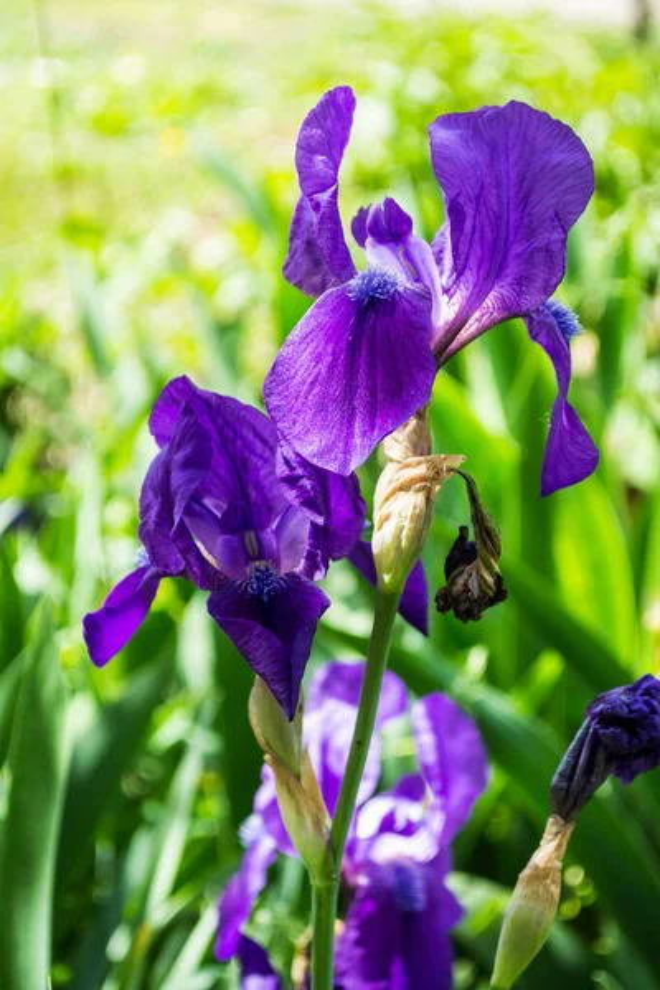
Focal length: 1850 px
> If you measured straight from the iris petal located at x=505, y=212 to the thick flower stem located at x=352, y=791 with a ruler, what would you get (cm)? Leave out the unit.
15.5
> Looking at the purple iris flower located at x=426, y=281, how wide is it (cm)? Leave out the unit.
10.3
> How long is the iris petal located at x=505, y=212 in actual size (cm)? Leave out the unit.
6.6
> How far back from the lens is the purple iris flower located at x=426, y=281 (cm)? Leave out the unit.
48.9
